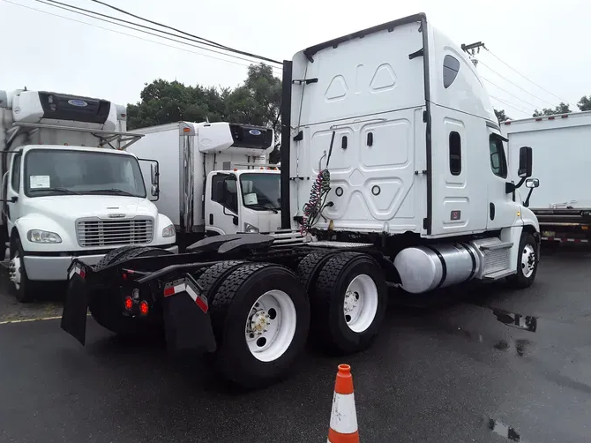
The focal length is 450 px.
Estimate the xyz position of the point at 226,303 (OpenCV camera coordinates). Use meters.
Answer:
(-0.56, 0.66, 3.70)

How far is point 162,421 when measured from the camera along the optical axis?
343 centimetres

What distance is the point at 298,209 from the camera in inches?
273

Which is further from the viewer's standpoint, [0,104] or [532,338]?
[0,104]

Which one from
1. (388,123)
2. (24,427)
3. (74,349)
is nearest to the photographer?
(24,427)

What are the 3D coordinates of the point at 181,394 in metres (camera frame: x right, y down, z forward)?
(-0.98, 1.48, 3.90)

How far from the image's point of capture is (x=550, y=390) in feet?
13.3

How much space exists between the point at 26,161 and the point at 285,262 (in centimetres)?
519

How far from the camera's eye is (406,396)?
12.7 ft

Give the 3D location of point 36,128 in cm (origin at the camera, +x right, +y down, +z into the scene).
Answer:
(-474, -170, 831)

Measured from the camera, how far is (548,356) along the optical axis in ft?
16.1

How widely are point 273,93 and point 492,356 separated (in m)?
26.0

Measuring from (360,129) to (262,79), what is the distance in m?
24.5

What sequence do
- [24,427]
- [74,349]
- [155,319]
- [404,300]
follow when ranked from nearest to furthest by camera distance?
[24,427] < [155,319] < [74,349] < [404,300]

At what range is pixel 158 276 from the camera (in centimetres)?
369

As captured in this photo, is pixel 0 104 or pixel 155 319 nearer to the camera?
pixel 155 319

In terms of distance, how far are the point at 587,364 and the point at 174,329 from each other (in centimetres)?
419

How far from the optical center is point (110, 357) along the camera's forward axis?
4.76 m

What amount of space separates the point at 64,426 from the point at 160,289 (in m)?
1.19

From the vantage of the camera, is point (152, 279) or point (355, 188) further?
point (355, 188)

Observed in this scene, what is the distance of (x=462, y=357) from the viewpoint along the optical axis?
15.8ft

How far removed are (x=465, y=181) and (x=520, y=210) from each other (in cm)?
244

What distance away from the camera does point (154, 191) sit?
904 cm
